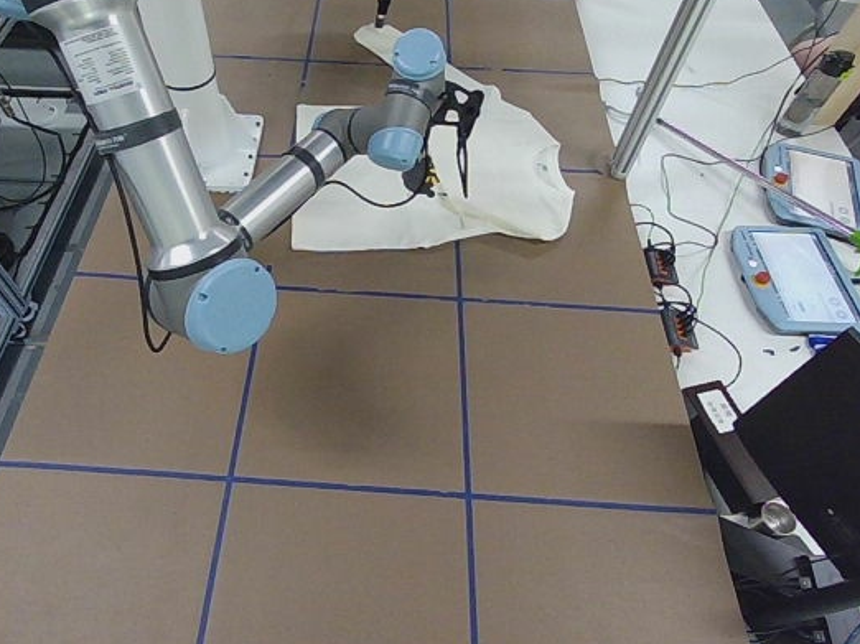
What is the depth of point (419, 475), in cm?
102.9
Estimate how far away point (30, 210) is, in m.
2.358
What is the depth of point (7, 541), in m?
0.965
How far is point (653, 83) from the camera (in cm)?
123.2
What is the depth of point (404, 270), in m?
1.280
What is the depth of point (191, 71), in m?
1.246
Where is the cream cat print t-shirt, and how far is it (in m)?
(518, 183), 1.436 m
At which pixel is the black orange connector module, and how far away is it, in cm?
(661, 264), 137.9 cm
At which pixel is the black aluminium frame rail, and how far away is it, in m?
(56, 182), 2.445 m
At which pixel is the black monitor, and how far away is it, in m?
(809, 442), 0.877 m
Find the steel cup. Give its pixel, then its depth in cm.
(775, 514), 107.0 cm
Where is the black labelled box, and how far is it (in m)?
(738, 476), 1.073 m
